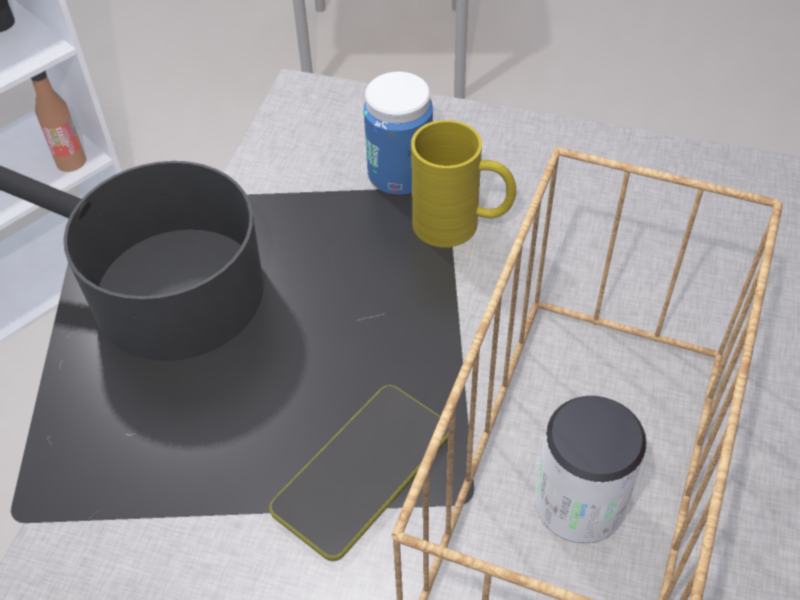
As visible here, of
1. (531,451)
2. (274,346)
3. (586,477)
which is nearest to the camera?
(586,477)

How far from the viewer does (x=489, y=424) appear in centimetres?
84.7

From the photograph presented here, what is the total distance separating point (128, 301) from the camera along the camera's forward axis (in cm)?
85.0

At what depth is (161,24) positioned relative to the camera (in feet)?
9.01

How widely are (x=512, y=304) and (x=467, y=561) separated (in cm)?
26.8

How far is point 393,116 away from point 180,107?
1.69 meters

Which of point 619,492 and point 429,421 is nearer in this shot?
point 619,492

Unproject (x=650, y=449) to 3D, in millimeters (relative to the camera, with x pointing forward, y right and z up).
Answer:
(852, 215, -128)

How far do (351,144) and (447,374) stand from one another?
325 mm

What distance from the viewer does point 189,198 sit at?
98.4 centimetres

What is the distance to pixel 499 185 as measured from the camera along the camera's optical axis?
1.05m

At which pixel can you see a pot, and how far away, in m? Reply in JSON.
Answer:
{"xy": [159, 254], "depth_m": 0.998}

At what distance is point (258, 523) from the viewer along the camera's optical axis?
0.82 metres

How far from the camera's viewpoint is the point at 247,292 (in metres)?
0.92

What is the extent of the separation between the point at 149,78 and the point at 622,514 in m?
2.13

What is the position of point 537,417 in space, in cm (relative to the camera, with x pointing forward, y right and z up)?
(87.4, 12.1, -10.3)

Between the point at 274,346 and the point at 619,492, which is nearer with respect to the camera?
the point at 619,492

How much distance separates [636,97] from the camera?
2.51 metres

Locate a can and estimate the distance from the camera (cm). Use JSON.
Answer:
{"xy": [588, 468], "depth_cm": 71.8}
